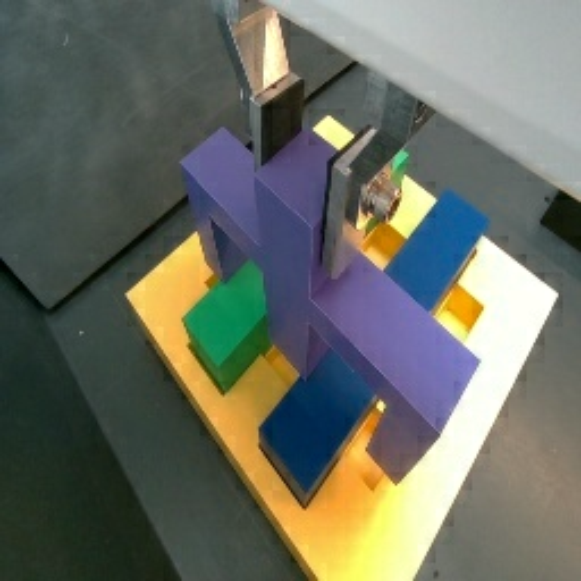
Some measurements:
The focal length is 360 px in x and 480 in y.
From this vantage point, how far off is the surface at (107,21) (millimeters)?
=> 324 millimeters
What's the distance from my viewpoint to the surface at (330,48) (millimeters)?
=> 456 millimeters
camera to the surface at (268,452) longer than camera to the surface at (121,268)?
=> no
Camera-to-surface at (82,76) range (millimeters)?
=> 316 millimeters
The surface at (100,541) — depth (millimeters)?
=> 198 millimeters
